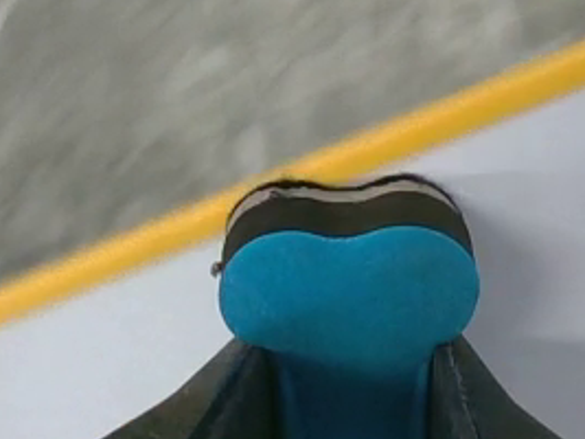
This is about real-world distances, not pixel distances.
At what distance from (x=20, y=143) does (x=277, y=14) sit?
119 millimetres

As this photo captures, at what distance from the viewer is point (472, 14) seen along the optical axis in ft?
0.92

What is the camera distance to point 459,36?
28.3cm

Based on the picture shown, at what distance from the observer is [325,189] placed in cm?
13.5

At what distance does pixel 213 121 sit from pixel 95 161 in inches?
2.07

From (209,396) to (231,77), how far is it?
0.721 feet

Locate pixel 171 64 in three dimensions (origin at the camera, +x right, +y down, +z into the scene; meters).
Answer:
(-0.044, -0.057, 0.328)

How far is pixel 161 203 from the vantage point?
326 millimetres

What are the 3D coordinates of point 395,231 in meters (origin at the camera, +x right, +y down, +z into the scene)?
(0.014, 0.002, 0.119)

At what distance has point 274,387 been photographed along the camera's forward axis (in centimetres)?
13.4

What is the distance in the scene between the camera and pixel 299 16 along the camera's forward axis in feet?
1.01

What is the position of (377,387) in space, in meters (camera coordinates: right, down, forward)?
(0.013, 0.025, 0.129)

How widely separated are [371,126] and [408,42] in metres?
0.03

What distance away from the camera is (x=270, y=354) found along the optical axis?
0.434 ft

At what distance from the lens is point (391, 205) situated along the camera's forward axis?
126mm

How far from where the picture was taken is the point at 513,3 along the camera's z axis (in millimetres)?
276
